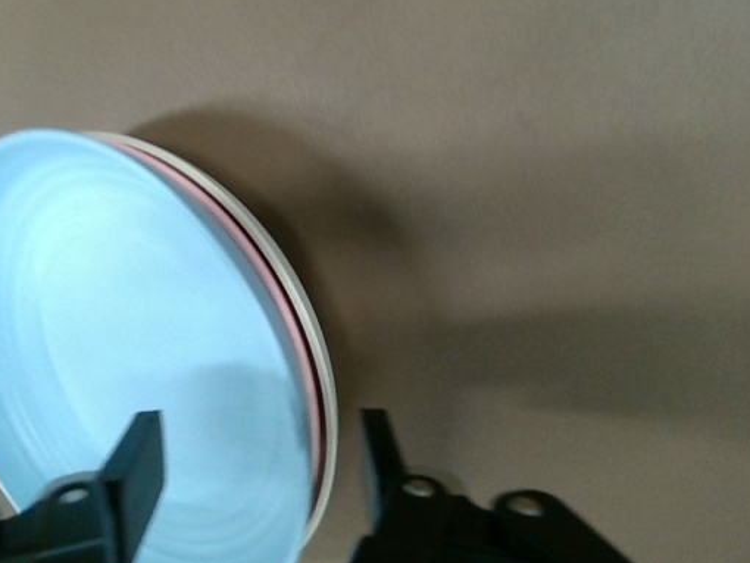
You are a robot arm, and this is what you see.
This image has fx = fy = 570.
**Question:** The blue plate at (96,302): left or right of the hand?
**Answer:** Looks like left.

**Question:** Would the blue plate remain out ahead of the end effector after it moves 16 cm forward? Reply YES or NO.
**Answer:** NO

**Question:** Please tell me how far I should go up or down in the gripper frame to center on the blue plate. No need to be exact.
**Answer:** 2 cm up in the tool frame.

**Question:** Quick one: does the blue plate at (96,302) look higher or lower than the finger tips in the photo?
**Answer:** The blue plate at (96,302) is higher in the photo.

